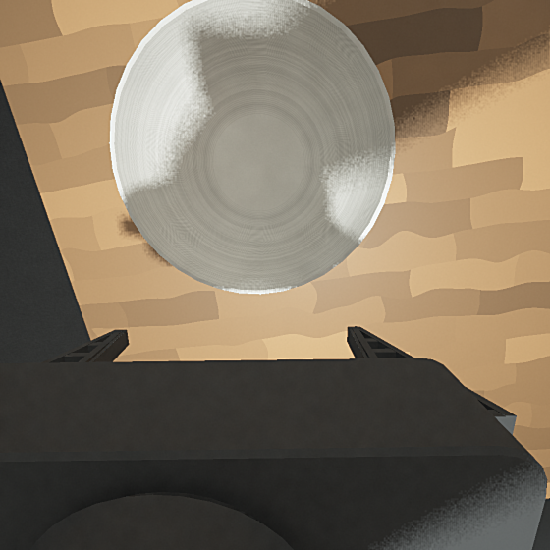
Question: Does the bowl at (252, 142) or the spot at pixel (216, 346) sit farther from the camera?
Answer: The spot at pixel (216, 346) is deeper.

Question: Distance, the spot at pixel (216, 346) to the bowl at (252, 142)?
Answer: Around 20.4 centimetres, point to point.

Question: Find the distance between the spot at pixel (216, 169) and the camera.
Answer: It's 27.7 centimetres away.

Question: How far back from the lens is the spot at pixel (133, 234)?
Answer: Close to 30.1 centimetres.

Question: From this vantage point, how far off is the spot at pixel (265, 25)?
Answer: I'd estimate 21.0 centimetres.

